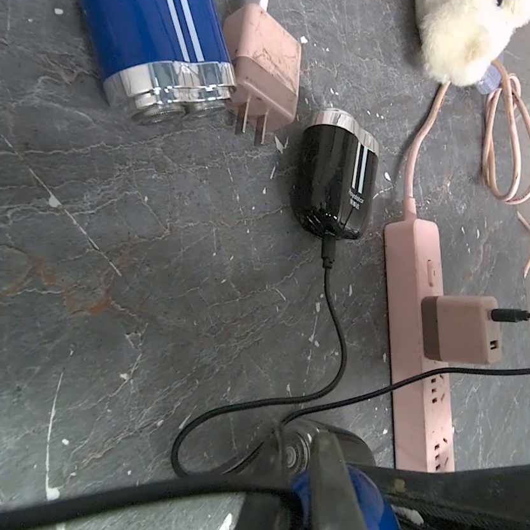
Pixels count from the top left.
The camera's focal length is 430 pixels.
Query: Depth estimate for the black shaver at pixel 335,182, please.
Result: 24.0 cm
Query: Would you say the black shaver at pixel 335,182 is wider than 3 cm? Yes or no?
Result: Yes
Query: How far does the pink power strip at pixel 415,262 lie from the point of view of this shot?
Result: 31.1 cm
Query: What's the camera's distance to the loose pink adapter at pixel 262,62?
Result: 20.7 cm
